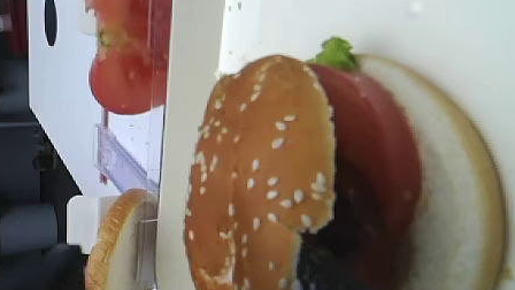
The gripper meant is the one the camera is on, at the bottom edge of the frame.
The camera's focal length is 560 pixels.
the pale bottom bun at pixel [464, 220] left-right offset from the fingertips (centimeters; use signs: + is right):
7
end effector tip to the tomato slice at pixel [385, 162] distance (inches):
3
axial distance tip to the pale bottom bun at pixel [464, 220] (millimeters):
27
